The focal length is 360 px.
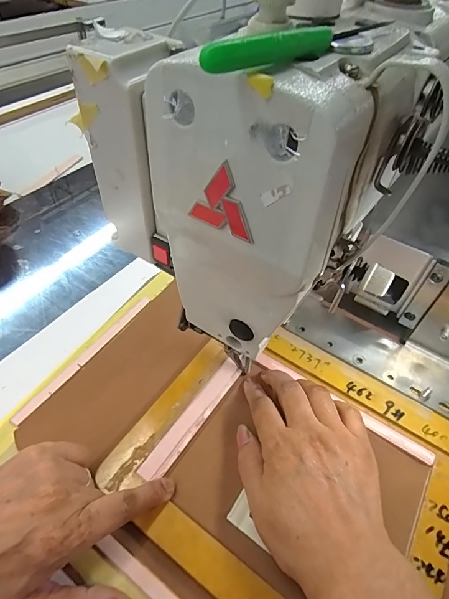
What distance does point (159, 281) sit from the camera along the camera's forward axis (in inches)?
16.12

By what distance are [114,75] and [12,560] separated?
0.260 metres

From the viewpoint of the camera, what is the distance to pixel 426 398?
1.033 ft

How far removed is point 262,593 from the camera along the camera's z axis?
23.0 cm

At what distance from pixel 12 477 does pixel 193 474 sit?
12.5 cm

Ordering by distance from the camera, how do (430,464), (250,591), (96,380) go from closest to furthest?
1. (250,591)
2. (430,464)
3. (96,380)

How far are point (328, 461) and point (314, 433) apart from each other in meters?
0.020

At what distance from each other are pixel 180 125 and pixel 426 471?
1.004 feet

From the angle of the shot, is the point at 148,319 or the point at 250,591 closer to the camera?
the point at 250,591

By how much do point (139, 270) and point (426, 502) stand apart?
34.5cm

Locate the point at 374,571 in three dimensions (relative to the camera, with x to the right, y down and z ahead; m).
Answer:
(0.082, 0.150, 0.200)

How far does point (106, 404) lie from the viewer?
0.316 metres

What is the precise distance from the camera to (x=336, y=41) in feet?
0.500

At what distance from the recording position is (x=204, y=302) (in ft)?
0.826

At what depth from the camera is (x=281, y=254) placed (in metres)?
0.169

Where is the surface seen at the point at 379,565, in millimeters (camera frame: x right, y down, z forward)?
(87, 148, 202)

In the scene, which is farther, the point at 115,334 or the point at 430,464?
the point at 115,334

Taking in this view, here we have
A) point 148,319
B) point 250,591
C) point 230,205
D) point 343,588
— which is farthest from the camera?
point 148,319

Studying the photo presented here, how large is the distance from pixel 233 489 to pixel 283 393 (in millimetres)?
82

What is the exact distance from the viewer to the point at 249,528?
0.260m

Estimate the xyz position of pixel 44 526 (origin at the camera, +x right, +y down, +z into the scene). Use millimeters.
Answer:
(-101, 127, 203)

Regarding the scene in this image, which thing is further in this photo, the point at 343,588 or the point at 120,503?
the point at 120,503

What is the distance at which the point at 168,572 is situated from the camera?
24.3 cm
